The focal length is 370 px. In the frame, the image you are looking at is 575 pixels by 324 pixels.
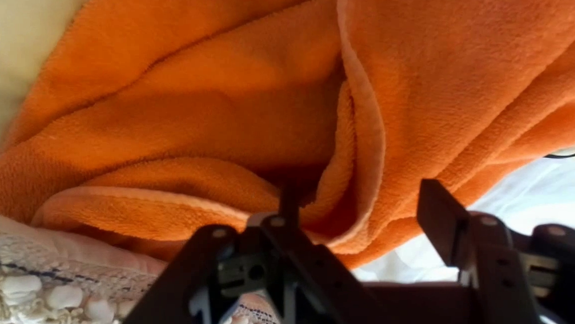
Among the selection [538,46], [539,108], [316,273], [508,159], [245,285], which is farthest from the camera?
[508,159]

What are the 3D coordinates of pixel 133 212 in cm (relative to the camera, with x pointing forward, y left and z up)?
(18.6, 7.8, -2.6)

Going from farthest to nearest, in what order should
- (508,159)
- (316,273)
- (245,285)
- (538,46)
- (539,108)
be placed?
(508,159) → (539,108) → (538,46) → (245,285) → (316,273)

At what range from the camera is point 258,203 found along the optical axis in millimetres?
183

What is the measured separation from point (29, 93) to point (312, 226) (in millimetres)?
172

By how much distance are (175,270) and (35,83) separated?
16.7 centimetres

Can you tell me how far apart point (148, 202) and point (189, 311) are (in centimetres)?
10.5

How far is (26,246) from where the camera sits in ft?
0.575

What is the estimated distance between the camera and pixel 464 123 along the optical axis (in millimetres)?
184

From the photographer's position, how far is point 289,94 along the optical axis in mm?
214

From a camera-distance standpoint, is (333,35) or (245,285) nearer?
(245,285)

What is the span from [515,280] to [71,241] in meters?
0.196

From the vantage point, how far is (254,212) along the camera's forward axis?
0.182 meters

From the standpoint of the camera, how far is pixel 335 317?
0.074 metres

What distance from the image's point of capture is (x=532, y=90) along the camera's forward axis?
7.47 inches

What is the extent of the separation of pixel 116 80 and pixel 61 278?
10.6cm

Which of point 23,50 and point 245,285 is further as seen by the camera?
point 23,50

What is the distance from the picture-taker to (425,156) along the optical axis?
0.629 ft

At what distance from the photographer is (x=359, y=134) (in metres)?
0.188

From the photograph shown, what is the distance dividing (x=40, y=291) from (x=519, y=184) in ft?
1.440

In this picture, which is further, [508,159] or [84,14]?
[508,159]

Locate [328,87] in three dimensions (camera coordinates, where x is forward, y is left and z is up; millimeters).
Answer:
(214, -24, 43)

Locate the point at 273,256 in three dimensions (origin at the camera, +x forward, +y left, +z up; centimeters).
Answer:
(9.8, 0.4, -2.5)
